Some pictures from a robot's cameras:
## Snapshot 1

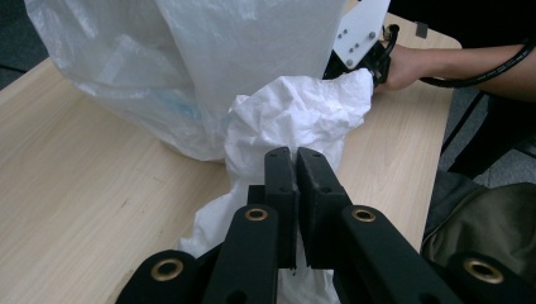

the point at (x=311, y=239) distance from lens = 80 mm
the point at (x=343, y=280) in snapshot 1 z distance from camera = 73 mm
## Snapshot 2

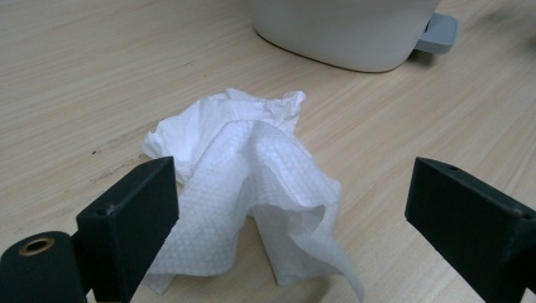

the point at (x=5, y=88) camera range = 233 mm
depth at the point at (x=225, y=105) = 201 mm
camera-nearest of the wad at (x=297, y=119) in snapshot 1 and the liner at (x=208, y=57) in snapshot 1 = the wad
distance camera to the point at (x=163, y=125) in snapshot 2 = 174 mm
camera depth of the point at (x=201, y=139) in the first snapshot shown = 243 mm
